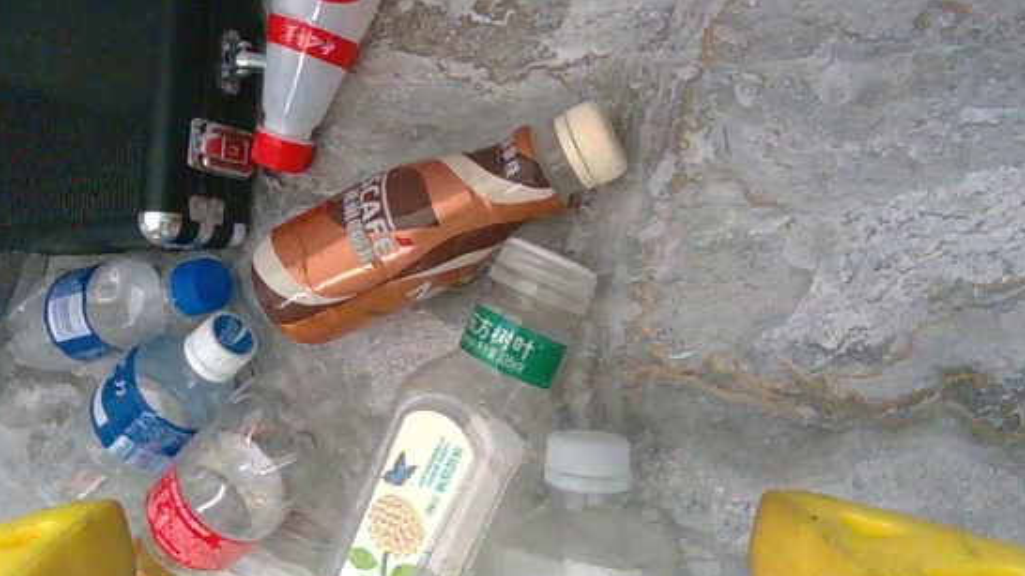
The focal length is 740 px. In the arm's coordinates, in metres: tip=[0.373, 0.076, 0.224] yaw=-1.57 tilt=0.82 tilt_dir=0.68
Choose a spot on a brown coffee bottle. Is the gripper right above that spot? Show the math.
Brown coffee bottle: pixel (395, 226)
Where the gripper would land: (760, 426)
Error right in the picture ≈ -0.119 m
Error up in the picture ≈ 0.079 m
Picture right, in the arm's axes = (cos(yaw), sin(yaw)) = (cos(-1.57), sin(-1.57)) = (0.001, -1.000)
Picture up, in the arm's axes = (-sin(yaw), cos(yaw)) = (1.000, 0.001)
Move = error right × picture right + error up × picture up = -0.119 × (0.001, -1.000) + 0.079 × (1.000, 0.001) = (0.079, 0.119) m
Target = tip + move = (0.373, 0.076) + (0.079, 0.119) = (0.452, 0.195) m
Distance to move = √(0.079² + 0.119²) = 0.143 m
Lined up (within 0.02 m)? 0.143 ≥ 0.02, so no
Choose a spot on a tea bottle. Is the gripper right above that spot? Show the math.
Tea bottle: pixel (460, 460)
Where the gripper would land: (760, 426)
Error right in the picture ≈ -0.091 m
Error up in the picture ≈ -0.010 m
Picture right, in the arm's axes = (cos(yaw), sin(yaw)) = (cos(-1.57), sin(-1.57)) = (0.001, -1.000)
Picture up, in the arm's axes = (-sin(yaw), cos(yaw)) = (1.000, 0.001)
Move = error right × picture right + error up × picture up = -0.091 × (0.001, -1.000) + (-0.010) × (1.000, 0.001) = (-0.010, 0.091) m
Target = tip + move = (0.373, 0.076) + (-0.010, 0.091) = (0.363, 0.167) m
Distance to move = √((-0.010)² + 0.091²) = 0.092 m
Lined up (within 0.02 m)? 0.092 ≥ 0.02, so no
